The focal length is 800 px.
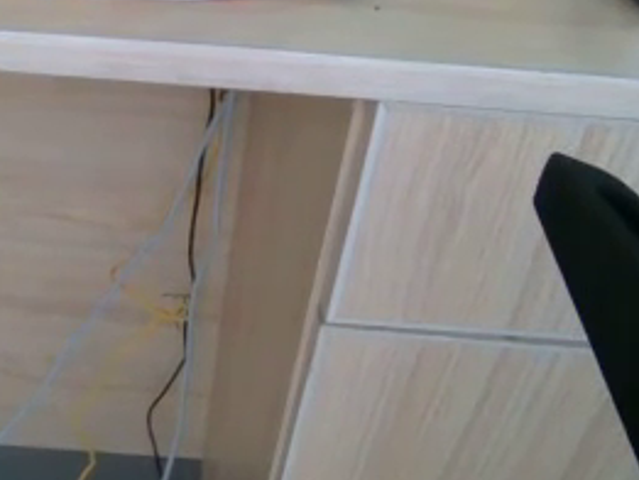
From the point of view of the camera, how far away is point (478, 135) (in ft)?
1.195

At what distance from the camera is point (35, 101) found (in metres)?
0.805

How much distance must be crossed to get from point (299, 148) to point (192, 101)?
0.375 metres

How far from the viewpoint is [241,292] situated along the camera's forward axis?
0.745 m

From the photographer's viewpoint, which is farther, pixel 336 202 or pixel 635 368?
pixel 336 202

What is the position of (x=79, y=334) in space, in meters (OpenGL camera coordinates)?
(-0.316, -0.126, -1.019)

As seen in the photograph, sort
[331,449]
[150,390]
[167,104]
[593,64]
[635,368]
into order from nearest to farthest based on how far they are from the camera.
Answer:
[635,368], [593,64], [331,449], [167,104], [150,390]

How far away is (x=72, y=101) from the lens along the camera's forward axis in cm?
80.8

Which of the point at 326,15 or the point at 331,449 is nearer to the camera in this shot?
the point at 326,15

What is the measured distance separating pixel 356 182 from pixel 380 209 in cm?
1.9

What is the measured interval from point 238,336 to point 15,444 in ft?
1.930

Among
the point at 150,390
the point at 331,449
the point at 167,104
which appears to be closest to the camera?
the point at 331,449

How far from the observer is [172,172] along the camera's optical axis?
2.856ft

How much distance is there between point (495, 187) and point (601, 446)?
0.197 metres

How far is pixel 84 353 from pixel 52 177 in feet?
0.914

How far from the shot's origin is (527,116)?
1.181ft

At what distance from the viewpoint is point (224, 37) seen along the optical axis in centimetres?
33.1

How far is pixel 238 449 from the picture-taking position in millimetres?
688

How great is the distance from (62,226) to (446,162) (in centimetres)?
64.7

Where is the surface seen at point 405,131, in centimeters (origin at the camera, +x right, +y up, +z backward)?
(3.5, 4.7, -35.8)

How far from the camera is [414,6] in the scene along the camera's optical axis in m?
0.374

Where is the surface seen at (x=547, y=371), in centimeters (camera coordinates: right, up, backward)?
(11.9, -7.0, -46.1)

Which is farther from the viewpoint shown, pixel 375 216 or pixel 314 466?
pixel 314 466
